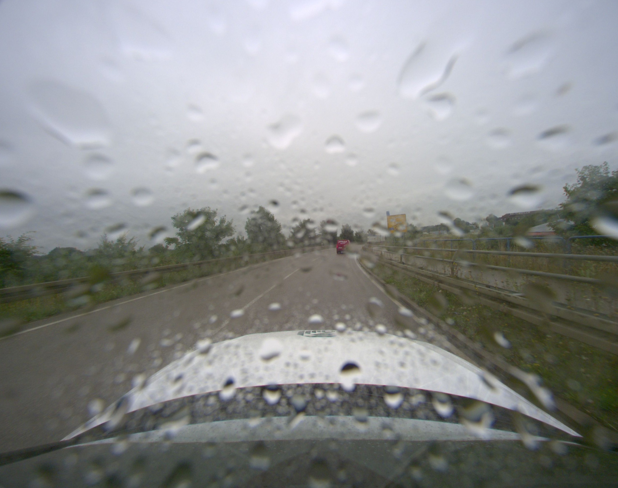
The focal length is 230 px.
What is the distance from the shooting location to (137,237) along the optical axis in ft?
48.2

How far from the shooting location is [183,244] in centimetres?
1831

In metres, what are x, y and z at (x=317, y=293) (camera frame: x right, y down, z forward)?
(0.12, 1.54, 7.12)

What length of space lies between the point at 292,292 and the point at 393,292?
3.08m

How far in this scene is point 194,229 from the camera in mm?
17257

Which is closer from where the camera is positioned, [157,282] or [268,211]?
[157,282]

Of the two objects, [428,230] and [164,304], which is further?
[428,230]

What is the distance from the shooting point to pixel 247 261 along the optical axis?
18.0 metres

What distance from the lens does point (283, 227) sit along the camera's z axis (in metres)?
33.4

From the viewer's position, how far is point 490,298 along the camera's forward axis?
3.62 m

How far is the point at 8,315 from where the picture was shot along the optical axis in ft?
15.2

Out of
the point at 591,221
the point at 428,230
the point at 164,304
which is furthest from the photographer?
the point at 428,230

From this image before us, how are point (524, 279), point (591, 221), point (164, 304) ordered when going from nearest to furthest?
point (524, 279)
point (164, 304)
point (591, 221)

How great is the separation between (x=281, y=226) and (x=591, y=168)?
28722 millimetres

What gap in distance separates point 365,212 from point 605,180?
38.2 metres

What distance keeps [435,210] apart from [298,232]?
91.0 feet

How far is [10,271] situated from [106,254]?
5.07 m

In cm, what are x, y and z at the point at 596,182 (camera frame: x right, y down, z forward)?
(1350, -283, 1103)

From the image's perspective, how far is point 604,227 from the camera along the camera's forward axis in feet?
36.2

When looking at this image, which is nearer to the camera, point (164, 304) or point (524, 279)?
point (524, 279)

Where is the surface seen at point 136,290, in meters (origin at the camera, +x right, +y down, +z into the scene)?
(-5.81, 1.54, 7.59)

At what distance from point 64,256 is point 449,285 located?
45.5 ft

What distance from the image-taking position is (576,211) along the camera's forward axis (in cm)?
1129
